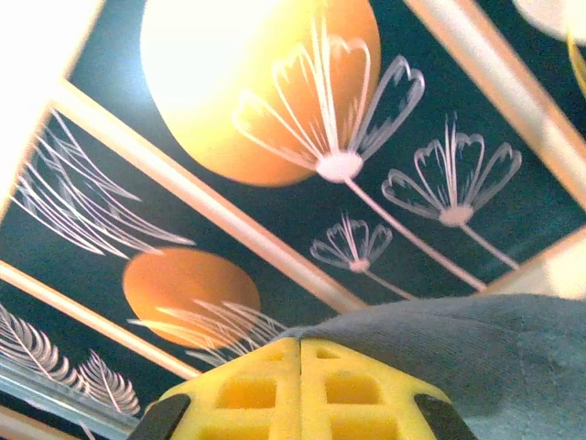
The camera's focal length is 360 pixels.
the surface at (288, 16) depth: 36.9 centimetres
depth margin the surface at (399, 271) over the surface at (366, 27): 16.2 centimetres
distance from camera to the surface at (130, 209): 51.2 centimetres
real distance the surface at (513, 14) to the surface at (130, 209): 51.0 centimetres
